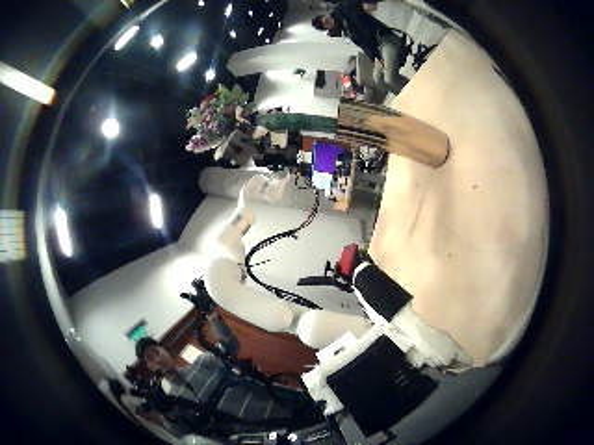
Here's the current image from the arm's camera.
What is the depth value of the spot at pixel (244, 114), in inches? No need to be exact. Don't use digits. Eleven inches
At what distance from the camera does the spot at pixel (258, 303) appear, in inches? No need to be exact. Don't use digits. Thirteen inches
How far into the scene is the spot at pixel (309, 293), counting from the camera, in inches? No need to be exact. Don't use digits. Seventy-nine inches
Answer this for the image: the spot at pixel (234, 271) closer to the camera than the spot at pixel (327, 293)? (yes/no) Yes
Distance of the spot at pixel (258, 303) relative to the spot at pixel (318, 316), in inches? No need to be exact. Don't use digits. Six inches
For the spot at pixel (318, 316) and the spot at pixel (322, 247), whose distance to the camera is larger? The spot at pixel (322, 247)
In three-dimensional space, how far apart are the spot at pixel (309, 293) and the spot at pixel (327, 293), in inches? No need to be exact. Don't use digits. Eleven inches
